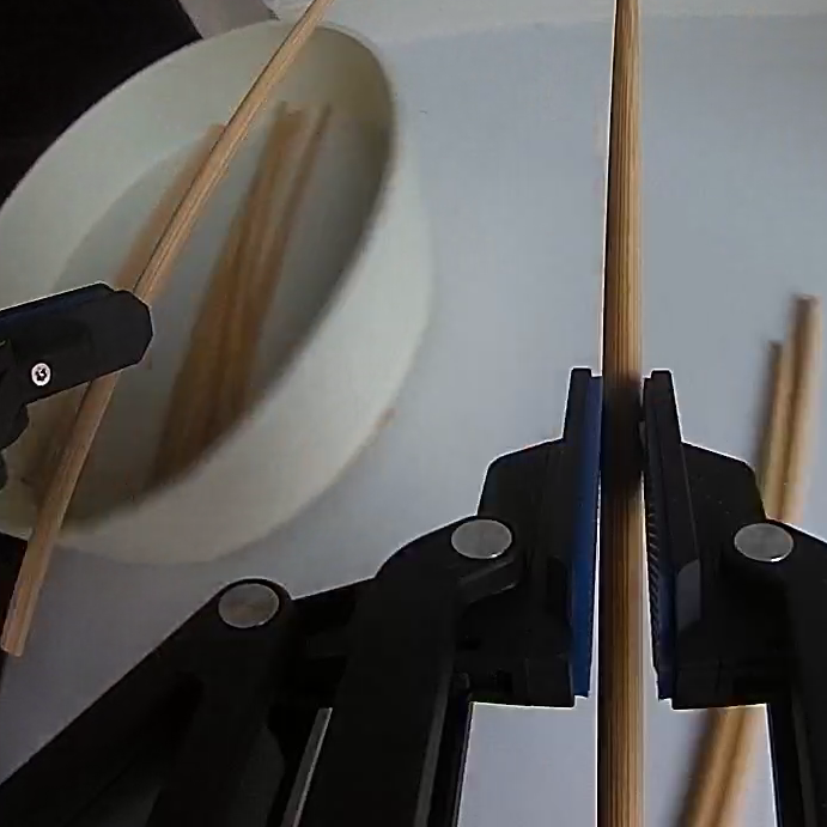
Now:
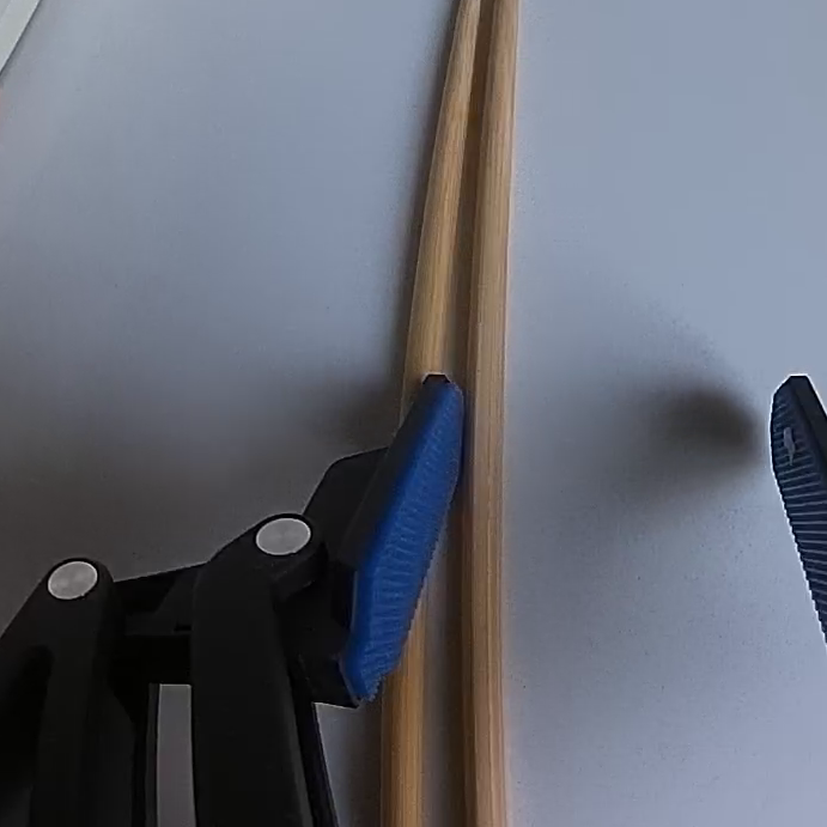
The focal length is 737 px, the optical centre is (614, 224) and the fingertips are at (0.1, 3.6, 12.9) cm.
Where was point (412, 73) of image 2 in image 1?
[742, 427]
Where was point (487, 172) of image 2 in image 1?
[790, 494]
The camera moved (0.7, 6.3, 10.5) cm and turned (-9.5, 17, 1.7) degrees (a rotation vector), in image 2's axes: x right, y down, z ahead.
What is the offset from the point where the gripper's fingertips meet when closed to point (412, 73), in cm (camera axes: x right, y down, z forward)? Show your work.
Same point in image 1: (742, 427)
Lens distortion: too large to triangulate
Estimated depth ≈ 16.3 cm
Right of the camera ≈ -4.7 cm
Down from the camera ≈ -3.5 cm
Offset = (right, down, depth) - fingertips = (-4.7, -3.5, 16.3) - (0.1, 3.6, 12.9) = (-4.8, -7.1, 3.4) cm
Between the fingers? no
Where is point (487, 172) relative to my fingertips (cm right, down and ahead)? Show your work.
Same point in image 1: (790, 494)
Lens distortion: too large to triangulate
Estimated depth ≈ 14.7 cm
Right of the camera = (x - centre x) * depth / focal length = (487 - 614) * 14.7 / 737 = -2.5 cm
Down from the camera = (y - centre y) * depth / focal length = (172 - 224) * 14.7 / 737 = -1.0 cm
Offset = (right, down, depth) - fingertips = (-2.5, -1.0, 14.7) - (0.1, 3.6, 12.9) = (-2.6, -4.6, 1.8) cm
Between the fingers? no
